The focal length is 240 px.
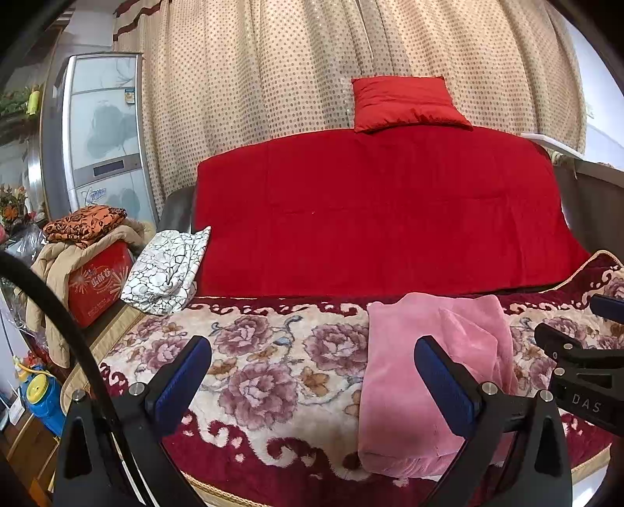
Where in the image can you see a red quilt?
(371,211)

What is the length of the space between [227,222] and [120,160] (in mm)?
771

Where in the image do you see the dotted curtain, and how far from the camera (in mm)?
(254, 66), 745 mm

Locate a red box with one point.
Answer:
(101, 285)

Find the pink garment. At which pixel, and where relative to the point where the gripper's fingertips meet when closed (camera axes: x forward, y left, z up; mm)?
(404, 383), offset (109, -109, -100)

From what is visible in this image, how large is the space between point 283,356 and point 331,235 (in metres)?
0.367

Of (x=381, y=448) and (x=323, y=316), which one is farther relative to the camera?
(x=323, y=316)

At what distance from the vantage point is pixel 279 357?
404mm

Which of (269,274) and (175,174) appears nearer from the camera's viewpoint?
(269,274)

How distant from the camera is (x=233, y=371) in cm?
39.1

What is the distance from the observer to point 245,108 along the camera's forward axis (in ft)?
2.799

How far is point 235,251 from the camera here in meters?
0.724

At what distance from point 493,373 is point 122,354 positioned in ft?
2.498

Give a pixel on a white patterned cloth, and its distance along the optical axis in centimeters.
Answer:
(168, 269), 65.1 centimeters

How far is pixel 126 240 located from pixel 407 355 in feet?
2.753

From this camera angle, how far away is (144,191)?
99.6 centimetres

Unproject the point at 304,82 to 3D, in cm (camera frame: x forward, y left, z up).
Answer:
(77.5, 2.8, 77.4)

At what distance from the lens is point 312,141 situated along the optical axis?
0.714 meters

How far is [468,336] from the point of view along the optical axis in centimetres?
26.7

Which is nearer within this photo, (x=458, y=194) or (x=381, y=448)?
(x=381, y=448)

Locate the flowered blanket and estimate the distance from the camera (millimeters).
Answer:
(273,351), 423 millimeters

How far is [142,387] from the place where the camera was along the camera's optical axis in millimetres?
66

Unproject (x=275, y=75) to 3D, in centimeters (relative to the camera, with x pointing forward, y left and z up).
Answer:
(76.2, 14.9, 81.6)
